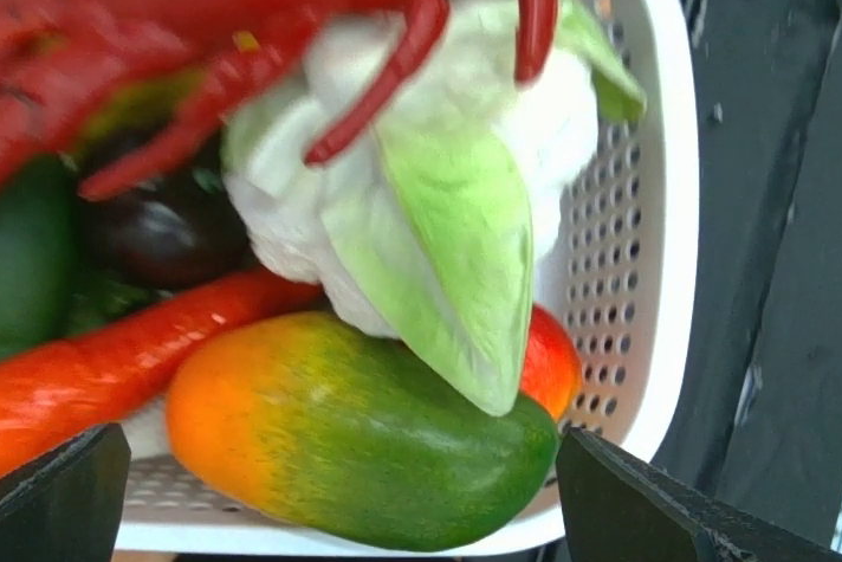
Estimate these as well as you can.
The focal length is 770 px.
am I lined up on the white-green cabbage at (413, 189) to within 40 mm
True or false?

true

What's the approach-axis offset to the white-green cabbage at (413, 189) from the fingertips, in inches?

2.7 in.

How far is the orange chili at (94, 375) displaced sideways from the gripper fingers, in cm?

Best guess: 8.1 cm left.

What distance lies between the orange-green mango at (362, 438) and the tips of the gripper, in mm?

72 mm.

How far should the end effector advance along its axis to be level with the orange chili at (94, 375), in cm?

Around 7.1 cm forward.

